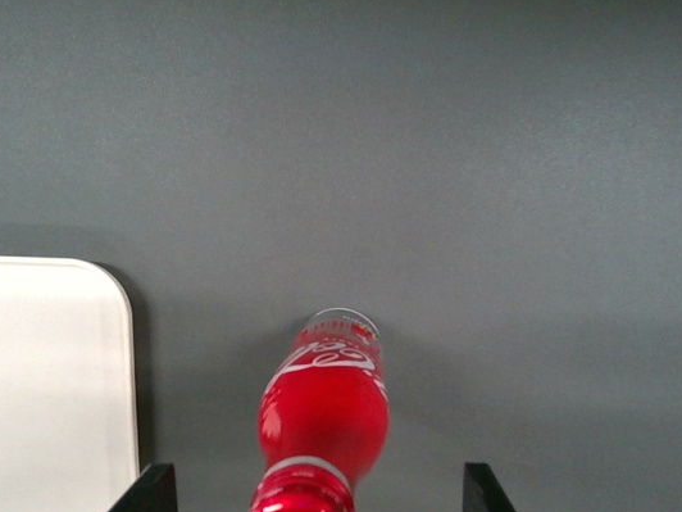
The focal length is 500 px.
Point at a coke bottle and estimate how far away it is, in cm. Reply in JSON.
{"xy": [314, 467], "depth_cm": 13.6}
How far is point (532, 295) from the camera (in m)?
0.292
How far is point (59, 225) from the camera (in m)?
0.290
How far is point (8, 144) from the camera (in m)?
0.284
